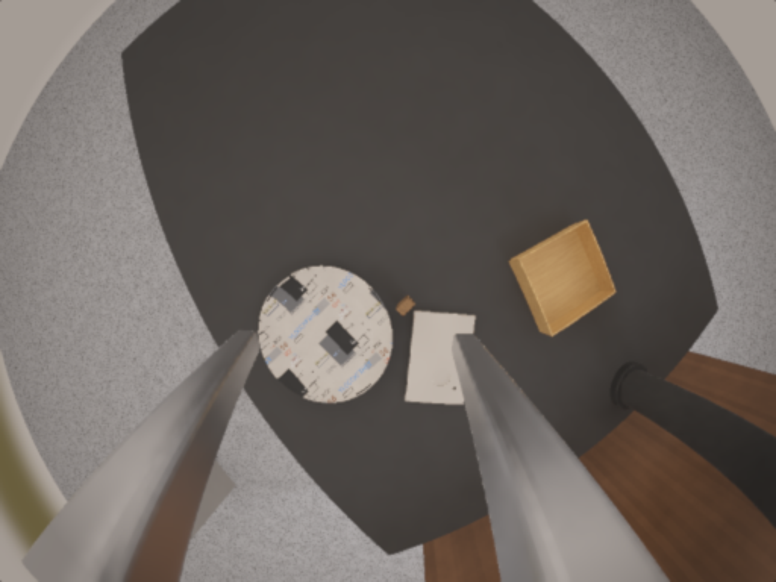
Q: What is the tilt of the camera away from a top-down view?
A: About 3°.
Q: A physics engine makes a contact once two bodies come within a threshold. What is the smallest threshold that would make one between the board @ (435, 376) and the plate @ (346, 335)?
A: About 3 cm.
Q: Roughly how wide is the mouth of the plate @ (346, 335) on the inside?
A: About 20 cm.
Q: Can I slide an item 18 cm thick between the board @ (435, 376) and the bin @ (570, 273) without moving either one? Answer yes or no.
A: No.
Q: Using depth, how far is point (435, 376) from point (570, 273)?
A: About 27 cm.
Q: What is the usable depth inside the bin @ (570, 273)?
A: About 4 cm.
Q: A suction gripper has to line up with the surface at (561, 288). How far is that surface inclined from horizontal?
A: About 0°.
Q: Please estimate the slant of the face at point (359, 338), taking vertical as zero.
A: About 90°.
